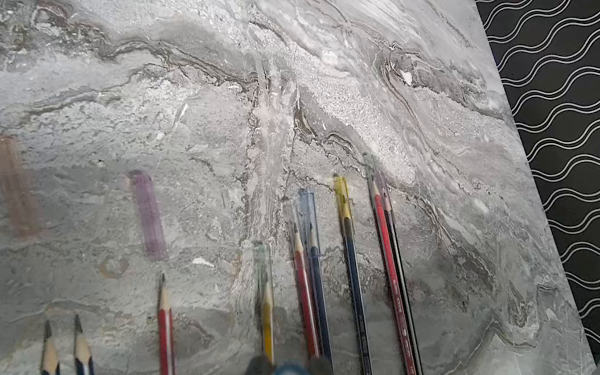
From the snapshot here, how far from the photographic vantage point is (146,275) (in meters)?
0.21

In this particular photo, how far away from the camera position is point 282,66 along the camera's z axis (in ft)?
1.04

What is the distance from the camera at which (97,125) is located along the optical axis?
211 millimetres

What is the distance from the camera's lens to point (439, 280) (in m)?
0.38

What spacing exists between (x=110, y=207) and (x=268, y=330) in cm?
11.7

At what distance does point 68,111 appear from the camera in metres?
0.20

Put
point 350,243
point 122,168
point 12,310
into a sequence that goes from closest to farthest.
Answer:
point 12,310
point 122,168
point 350,243

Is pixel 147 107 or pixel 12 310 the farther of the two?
pixel 147 107

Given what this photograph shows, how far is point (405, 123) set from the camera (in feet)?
1.36

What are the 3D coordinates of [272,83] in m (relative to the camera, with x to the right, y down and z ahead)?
(-0.022, -0.079, 0.304)

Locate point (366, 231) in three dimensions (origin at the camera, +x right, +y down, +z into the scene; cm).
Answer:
(5.7, 3.4, 33.3)

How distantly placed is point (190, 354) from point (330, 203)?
5.90 inches

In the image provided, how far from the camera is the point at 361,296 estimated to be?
301 millimetres

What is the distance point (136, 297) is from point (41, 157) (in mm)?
82

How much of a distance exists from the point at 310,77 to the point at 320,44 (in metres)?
0.04

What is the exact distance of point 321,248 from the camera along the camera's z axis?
29.4cm

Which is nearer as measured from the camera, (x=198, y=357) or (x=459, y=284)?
(x=198, y=357)

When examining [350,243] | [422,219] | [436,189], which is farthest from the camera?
[436,189]

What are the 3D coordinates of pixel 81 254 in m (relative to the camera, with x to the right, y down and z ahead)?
(-0.110, 0.031, 0.192)

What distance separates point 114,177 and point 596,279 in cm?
68.5

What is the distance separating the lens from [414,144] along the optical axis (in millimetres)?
416

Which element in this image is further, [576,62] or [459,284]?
[576,62]

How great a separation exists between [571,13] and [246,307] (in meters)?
0.67
